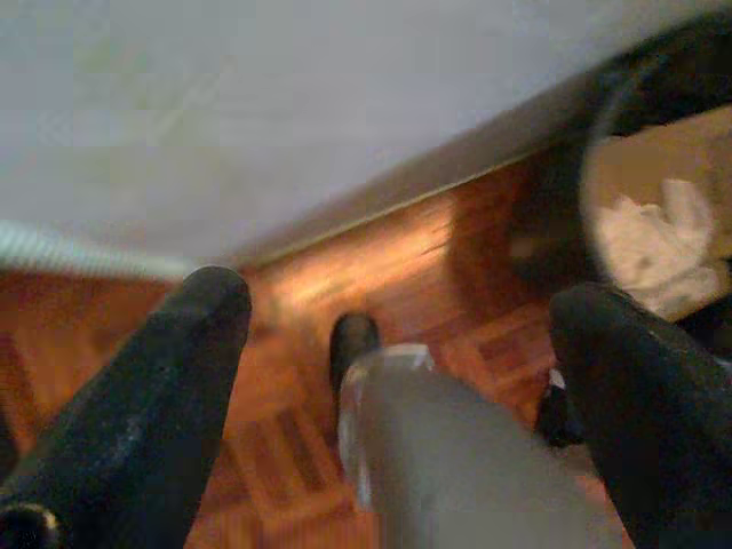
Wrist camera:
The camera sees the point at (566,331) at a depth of 4 inches.
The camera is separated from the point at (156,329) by 3 inches.
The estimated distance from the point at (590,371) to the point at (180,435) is 3 inches.
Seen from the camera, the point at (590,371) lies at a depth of 3 inches.
